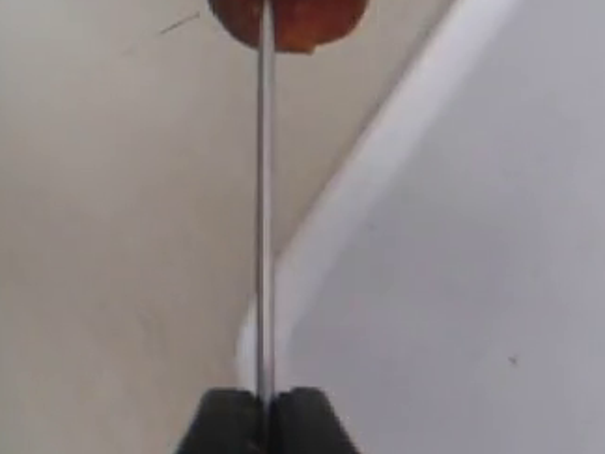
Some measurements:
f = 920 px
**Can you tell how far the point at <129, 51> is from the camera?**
About 55.0 centimeters

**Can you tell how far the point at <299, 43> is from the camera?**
About 12.4 centimeters

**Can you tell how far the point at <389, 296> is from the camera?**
About 31.1 centimeters

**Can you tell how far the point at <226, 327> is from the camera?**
About 37.4 centimeters

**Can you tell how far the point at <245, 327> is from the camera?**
About 35.3 centimeters

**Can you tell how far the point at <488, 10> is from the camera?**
About 32.3 centimeters

